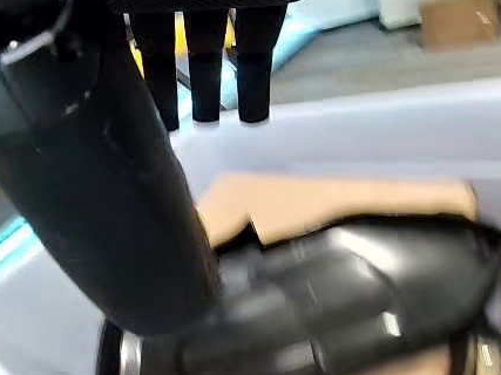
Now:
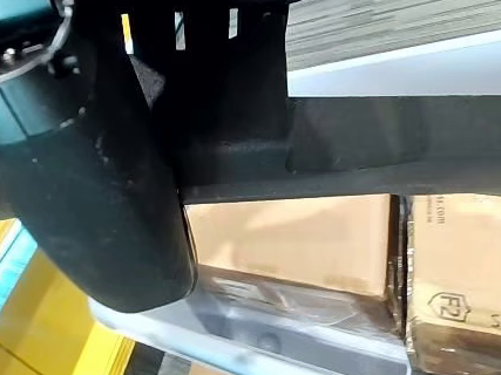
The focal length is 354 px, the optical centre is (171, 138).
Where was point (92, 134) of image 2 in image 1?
on the gripper
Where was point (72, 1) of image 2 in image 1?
moved
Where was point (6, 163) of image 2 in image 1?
on the gripper
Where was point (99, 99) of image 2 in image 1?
on the gripper
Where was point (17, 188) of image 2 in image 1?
on the gripper
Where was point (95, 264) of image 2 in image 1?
on the gripper
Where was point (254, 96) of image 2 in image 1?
moved
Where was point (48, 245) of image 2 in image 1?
on the gripper
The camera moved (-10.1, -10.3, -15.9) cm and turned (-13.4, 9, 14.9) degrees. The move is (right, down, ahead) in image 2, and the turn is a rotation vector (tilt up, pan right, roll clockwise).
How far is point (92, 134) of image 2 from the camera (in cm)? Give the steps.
Match in image 1: it moves with the camera, so can't triangulate
Depth ≈ 6.6 cm
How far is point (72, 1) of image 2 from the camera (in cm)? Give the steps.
Match in image 1: it moved, so can't triangulate
Depth ≈ 6.1 cm
